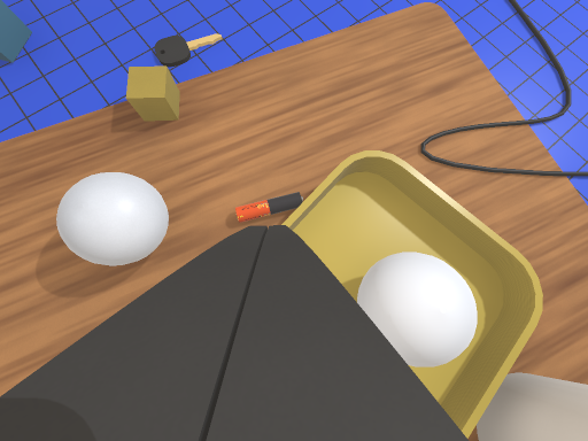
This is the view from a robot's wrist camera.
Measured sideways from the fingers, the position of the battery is 9 mm left.
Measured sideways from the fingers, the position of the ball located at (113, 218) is 80 mm left.
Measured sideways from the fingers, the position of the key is 83 mm left.
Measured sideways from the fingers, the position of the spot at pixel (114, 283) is 105 mm left.
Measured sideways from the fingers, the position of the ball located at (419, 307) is 63 mm right.
